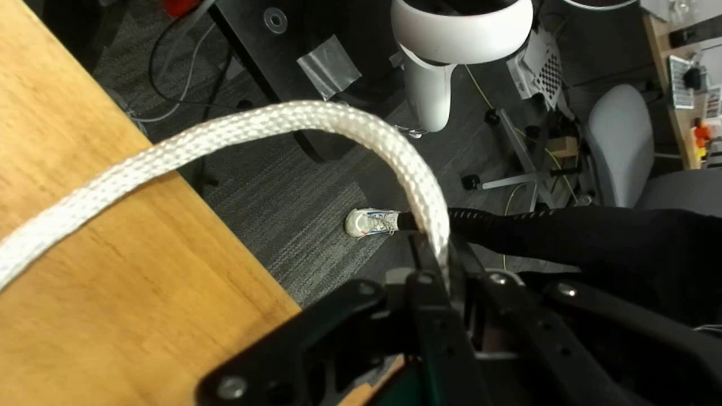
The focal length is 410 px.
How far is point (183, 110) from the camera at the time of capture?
106.2 cm

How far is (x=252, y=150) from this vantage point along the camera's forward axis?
3.819ft

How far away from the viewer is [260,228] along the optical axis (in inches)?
45.65

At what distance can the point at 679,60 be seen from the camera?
212.0 cm

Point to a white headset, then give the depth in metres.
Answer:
(465, 33), 0.252 metres

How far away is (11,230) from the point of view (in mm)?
173

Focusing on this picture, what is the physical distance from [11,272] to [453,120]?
174.3 centimetres

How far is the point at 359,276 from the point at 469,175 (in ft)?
2.47

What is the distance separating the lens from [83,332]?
0.19 m

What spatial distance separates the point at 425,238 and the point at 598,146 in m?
1.52

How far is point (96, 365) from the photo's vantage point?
18.8 cm

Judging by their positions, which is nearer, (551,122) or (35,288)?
(35,288)

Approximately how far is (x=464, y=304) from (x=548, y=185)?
222.2 cm

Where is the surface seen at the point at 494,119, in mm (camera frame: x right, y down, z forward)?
(619, -404, 1946)

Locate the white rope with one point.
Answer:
[316,115]

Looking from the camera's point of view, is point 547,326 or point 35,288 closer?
point 547,326

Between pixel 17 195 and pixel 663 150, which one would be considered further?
pixel 663 150

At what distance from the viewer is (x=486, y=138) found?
6.364ft

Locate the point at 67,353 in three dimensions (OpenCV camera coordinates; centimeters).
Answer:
(-13.0, 6.5, 18.2)
